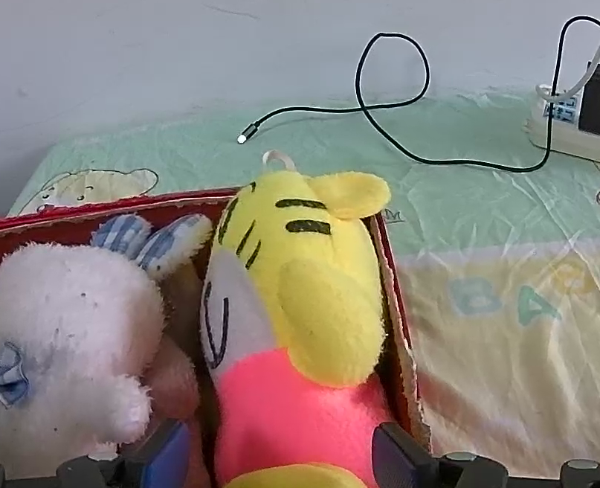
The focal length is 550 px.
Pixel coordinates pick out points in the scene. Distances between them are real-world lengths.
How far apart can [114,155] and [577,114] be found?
0.516 metres

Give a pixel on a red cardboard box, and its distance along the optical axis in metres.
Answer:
(402,348), 0.207 metres

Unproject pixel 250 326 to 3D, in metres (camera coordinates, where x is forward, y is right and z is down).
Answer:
(0.214, -0.019, 0.032)

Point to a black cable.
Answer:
[390, 98]

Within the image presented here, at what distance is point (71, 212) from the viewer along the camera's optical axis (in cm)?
30.3

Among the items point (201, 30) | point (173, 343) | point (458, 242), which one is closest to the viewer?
point (173, 343)

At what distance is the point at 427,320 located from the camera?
38.8cm

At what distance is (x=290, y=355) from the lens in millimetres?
201

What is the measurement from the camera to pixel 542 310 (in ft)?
1.263

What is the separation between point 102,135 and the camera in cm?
66.5

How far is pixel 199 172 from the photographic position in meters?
0.570

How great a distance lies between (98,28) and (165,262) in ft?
1.554

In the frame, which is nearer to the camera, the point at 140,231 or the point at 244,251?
the point at 244,251

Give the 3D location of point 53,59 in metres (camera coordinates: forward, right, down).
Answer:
(0.614, -0.299, -0.233)

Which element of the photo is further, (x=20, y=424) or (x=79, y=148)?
(x=79, y=148)

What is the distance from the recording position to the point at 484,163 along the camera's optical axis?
53.8 centimetres

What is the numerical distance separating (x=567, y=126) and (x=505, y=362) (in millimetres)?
308

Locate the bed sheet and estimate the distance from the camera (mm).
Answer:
(581,333), 364 mm

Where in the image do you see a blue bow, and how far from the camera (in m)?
(7,377), 0.180 m

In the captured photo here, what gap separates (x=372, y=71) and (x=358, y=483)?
0.567m

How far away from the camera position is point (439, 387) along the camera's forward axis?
34.3 cm
